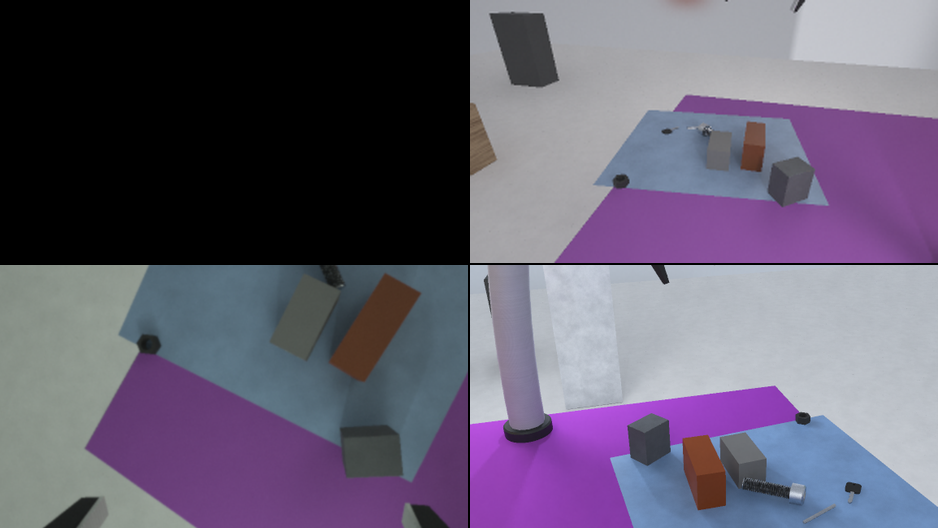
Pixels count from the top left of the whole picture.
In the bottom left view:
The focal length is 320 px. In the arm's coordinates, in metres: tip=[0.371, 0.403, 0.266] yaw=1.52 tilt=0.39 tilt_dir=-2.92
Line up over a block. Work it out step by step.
Block: pixel (371, 451)
Spot straight below the gripper: (303, 408)
Gap right in the picture ≈ 0.075 m
Gap up in the picture ≈ -0.036 m
Picture right, in the arm's axes = (cos(yaw), sin(yaw)) = (cos(1.52), sin(1.52)) = (0.051, 0.999)
Picture up, in the arm's axes = (-sin(yaw), cos(yaw)) = (-0.999, 0.051)
Move = gap right × picture right + gap up × picture up = 0.075 × (0.051, 0.999) + (-0.036) × (-0.999, 0.051) = (0.040, 0.073) m
Goal = tip + move = (0.371, 0.403) + (0.040, 0.073) = (0.411, 0.476) m
Distance to move = √(0.040² + 0.073²) = 0.083 m
Lined up before moving (within 0.02 m)? 0.083 ≥ 0.02, so no
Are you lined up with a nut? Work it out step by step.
Nut: pixel (143, 344)
Spot straight below the gripper: (303, 408)
Gap right in the picture ≈ -0.216 m
Gap up in the picture ≈ 0.082 m
Picture right, in the arm's axes = (cos(yaw), sin(yaw)) = (cos(1.52), sin(1.52)) = (0.051, 0.999)
Picture up, in the arm's axes = (-sin(yaw), cos(yaw)) = (-0.999, 0.051)
Move = gap right × picture right + gap up × picture up = -0.216 × (0.051, 0.999) + 0.082 × (-0.999, 0.051) = (-0.093, -0.212) m
Goal = tip + move = (0.371, 0.403) + (-0.093, -0.212) = (0.278, 0.191) m
Distance to move = √((-0.093)² + (-0.212)²) = 0.232 m
Lined up (within 0.02 m)? 0.232 ≥ 0.02, so no
